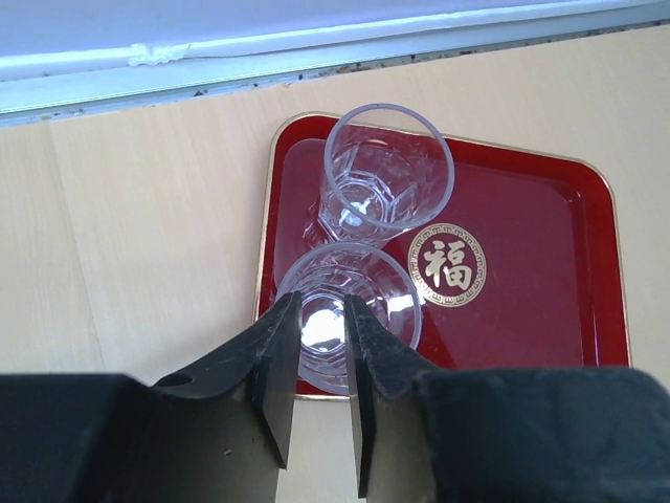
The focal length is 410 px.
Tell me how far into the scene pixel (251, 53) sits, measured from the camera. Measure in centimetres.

28.6

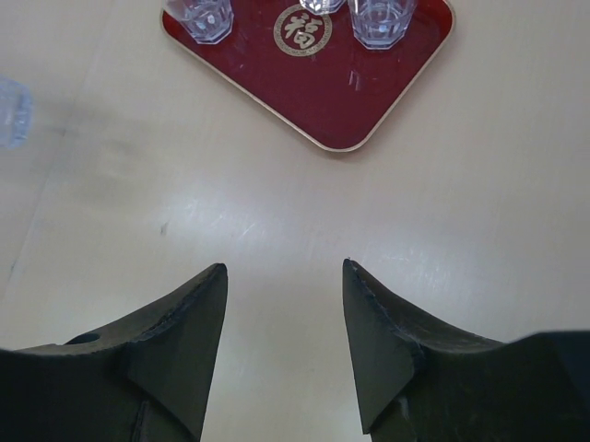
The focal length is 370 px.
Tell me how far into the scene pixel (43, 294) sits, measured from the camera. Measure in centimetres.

34.1

